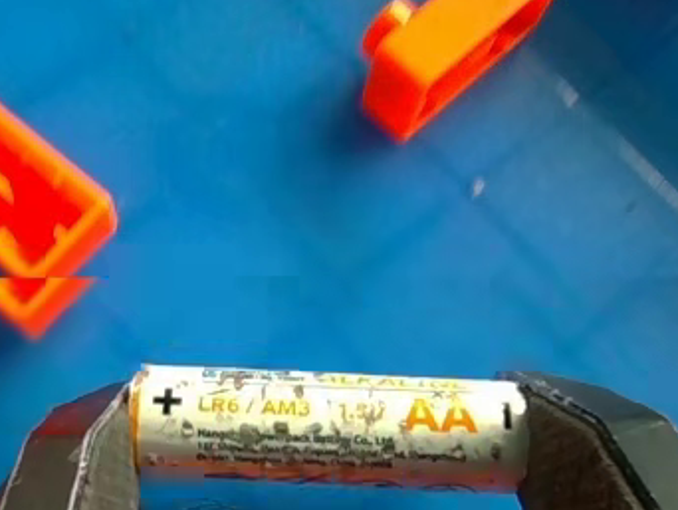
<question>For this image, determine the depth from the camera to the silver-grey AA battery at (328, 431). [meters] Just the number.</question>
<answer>0.094</answer>
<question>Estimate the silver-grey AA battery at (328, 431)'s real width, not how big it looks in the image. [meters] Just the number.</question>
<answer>0.013</answer>
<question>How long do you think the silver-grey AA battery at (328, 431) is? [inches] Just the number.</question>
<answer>1.8</answer>
